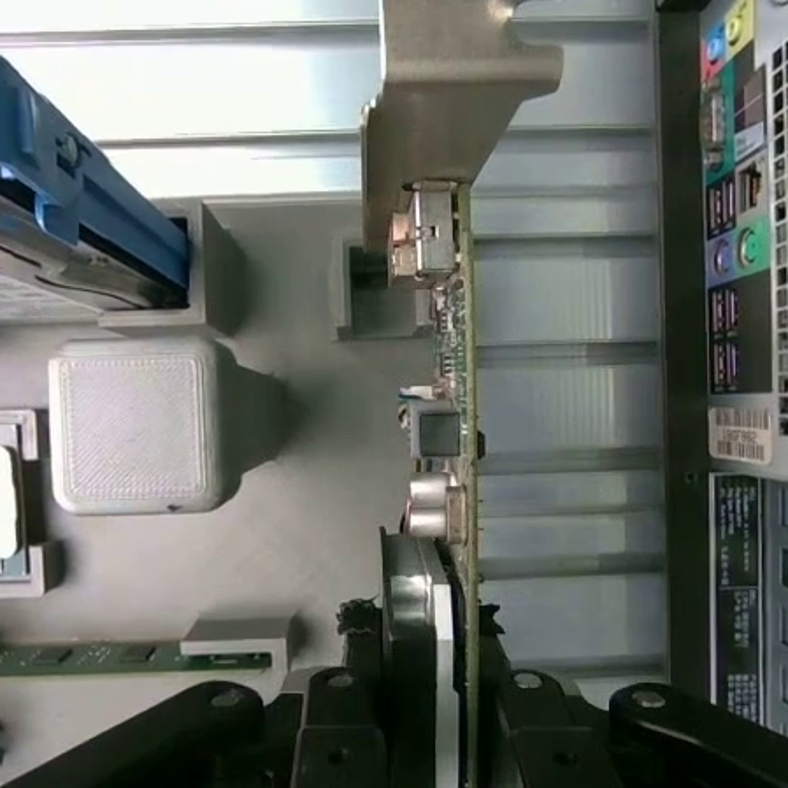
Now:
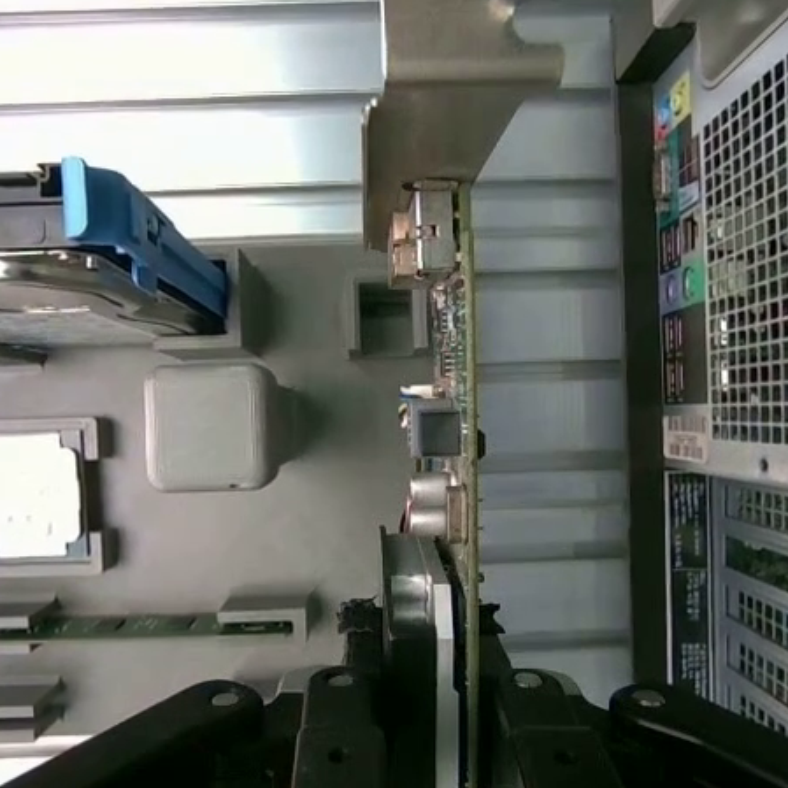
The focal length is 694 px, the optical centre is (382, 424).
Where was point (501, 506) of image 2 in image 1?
[513, 513]
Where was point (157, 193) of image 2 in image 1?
[112, 142]
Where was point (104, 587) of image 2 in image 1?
[47, 610]
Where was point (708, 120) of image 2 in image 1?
[778, 44]
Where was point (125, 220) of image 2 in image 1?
[10, 126]
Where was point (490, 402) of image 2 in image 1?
[497, 393]
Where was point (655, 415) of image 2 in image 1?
[699, 406]
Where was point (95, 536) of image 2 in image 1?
[36, 550]
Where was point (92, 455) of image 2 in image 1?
[31, 454]
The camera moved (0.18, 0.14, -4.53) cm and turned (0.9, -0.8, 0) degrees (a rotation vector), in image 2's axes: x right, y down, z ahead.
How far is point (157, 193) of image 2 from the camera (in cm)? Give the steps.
Same point in image 1: (112, 142)
Lens distortion: small
Without the rotation = (112, 142) rotated by (-0.9, 0.8, 0) degrees = (125, 156)
Disparity in y = 156 - 193 = -37 px
Pixels from centre = 156 - 424 = -268 px
Depth = (focal length * move down - pixels from centre * move ahead) / disparity = (694 * 0.14 - (-268) * (-4.53)) / (-37) = (97.16 - 1214.04) / (-37) = -1116.88 / (-37) = 30.2 cm
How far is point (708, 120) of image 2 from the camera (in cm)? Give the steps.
Same point in image 1: (778, 44)
Lens distortion: small
Without the rotation = (778, 44) rotated by (-0.9, 0.8, 0) degrees = (788, 55)
Disparity in x = 788 - 708 = 80 px
Pixels from centre = 788 - 382 = 406 px
Depth = (focal length * move right - pixels from centre * move ahead) / disparity = (694 * 0.18 - 406 * (-4.53)) / 80 = (124.92 - (-1839.18)) / 80 = 1964.1 / 80 = 24.6 cm
